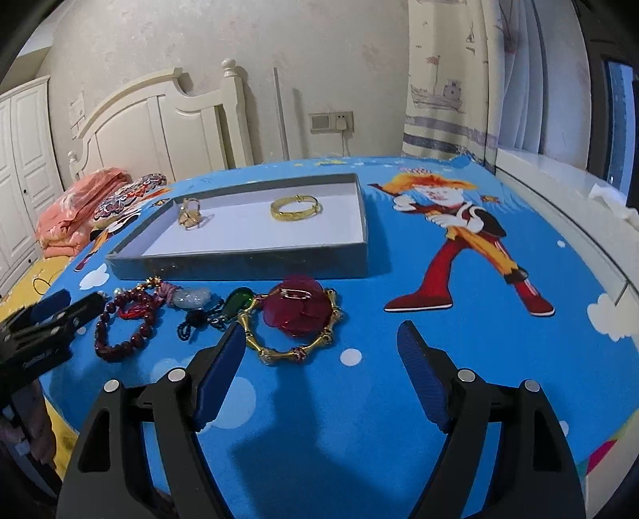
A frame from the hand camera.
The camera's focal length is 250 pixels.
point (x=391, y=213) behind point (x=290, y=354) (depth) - 14.2 cm
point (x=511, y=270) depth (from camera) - 17.6 cm
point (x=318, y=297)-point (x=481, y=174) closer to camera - Point (x=318, y=297)
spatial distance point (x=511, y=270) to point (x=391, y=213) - 15.1 cm
